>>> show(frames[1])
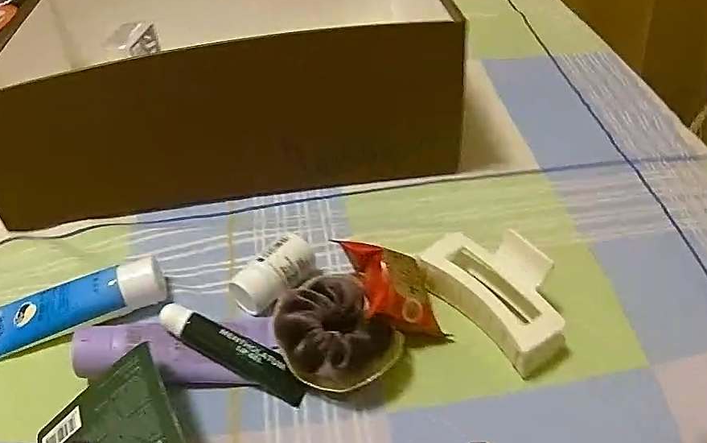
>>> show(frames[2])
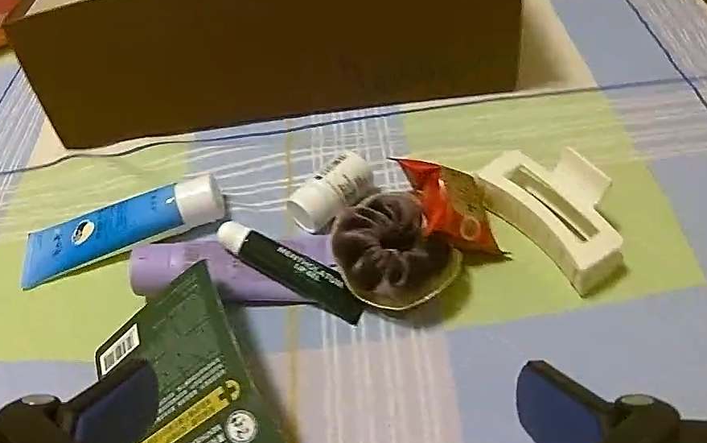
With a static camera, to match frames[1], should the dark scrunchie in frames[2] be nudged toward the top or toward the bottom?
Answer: toward the bottom
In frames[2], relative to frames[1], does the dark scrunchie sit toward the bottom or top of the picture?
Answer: top
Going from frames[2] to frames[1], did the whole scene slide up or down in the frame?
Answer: down
